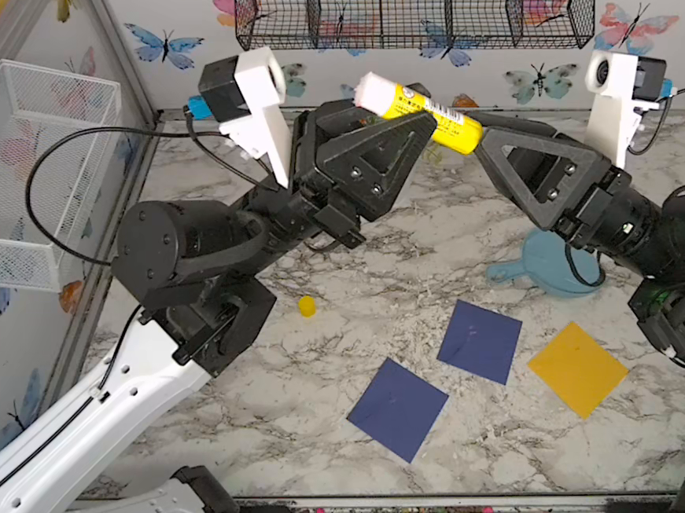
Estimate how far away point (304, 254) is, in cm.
103.0
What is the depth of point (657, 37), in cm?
113.3
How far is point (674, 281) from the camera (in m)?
0.476
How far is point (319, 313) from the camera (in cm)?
96.1
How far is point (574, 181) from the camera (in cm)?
40.8
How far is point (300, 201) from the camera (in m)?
0.384
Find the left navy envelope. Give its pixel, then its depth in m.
(398, 407), 0.868 m
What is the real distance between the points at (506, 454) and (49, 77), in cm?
79.6
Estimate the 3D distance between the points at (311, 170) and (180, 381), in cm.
19.5
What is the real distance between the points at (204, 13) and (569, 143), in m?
0.871
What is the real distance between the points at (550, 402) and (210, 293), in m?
0.623
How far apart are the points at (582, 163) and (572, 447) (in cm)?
59.2
